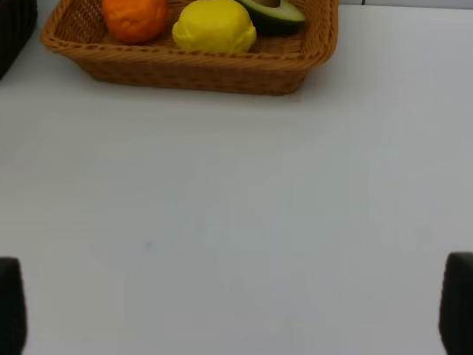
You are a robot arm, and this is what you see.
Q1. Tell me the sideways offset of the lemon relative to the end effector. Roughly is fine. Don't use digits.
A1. Left: five millimetres

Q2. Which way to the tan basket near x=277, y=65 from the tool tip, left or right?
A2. Right

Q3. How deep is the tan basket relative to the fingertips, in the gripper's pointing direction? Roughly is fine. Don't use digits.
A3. Three hundred eighty-one millimetres

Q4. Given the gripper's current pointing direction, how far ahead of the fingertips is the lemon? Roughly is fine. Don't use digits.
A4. Four hundred thirty-eight millimetres

